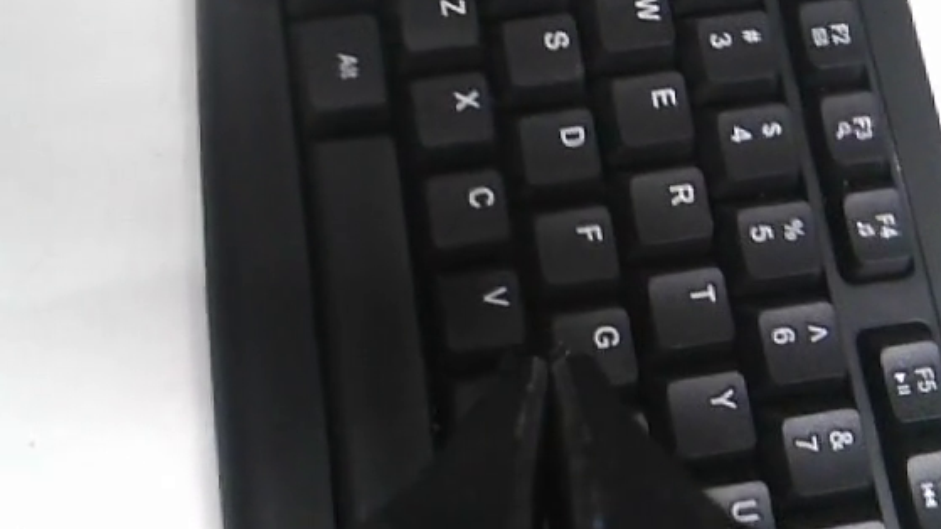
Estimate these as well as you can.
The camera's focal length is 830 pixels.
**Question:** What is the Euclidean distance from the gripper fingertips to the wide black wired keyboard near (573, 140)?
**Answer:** 6.2 centimetres

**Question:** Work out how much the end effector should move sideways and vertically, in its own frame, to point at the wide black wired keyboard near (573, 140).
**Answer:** 0.6 centimetres right, 3.4 centimetres up

